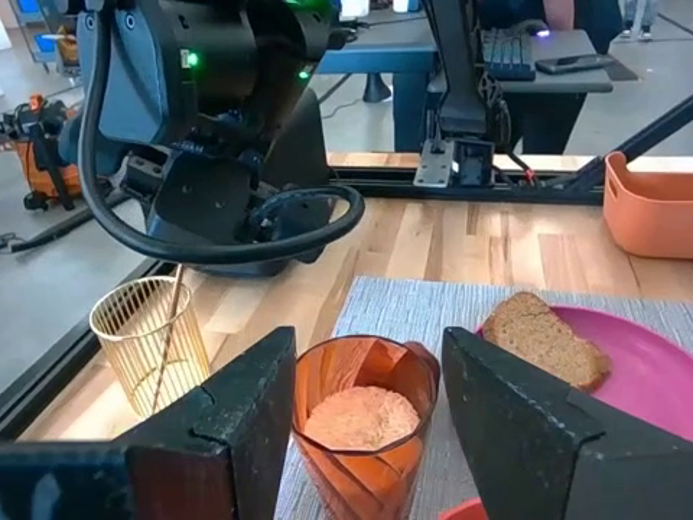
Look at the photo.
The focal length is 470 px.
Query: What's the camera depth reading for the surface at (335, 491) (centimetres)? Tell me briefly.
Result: About 26.4 centimeters from the camera.
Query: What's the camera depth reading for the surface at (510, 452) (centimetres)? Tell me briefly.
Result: About 7.5 centimeters from the camera.
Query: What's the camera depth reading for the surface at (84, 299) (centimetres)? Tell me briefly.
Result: About 194.7 centimeters from the camera.
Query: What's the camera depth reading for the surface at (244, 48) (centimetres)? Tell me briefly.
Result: About 22.6 centimeters from the camera.
